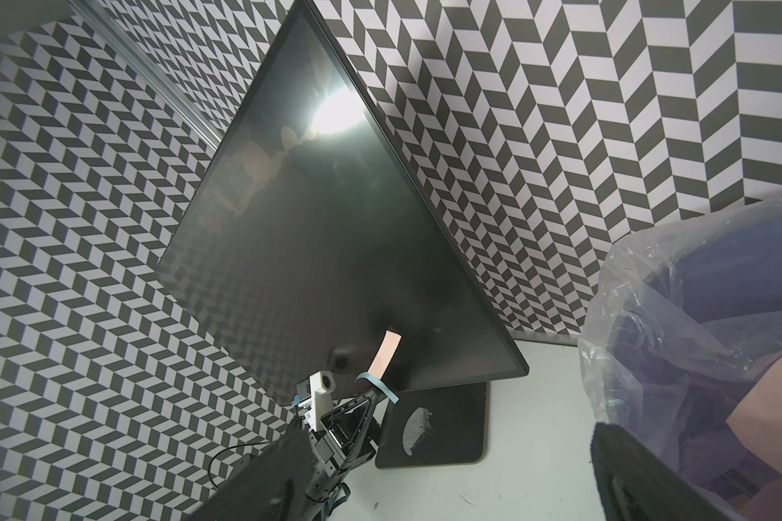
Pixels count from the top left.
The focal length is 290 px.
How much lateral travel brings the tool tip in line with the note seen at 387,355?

2.1 in left

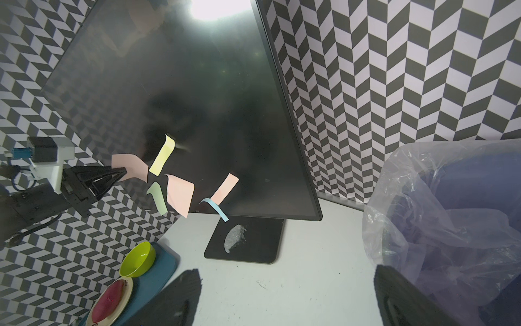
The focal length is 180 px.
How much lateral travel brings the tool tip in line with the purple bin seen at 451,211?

8.0 in right

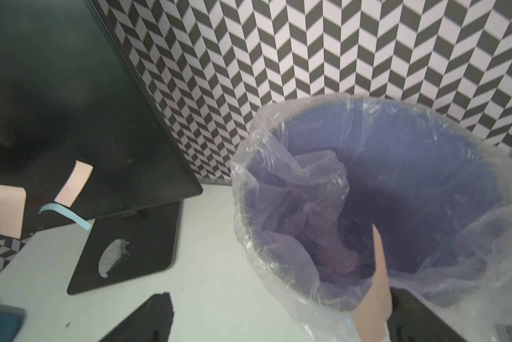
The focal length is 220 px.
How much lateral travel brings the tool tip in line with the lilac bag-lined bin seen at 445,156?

8.0 in right

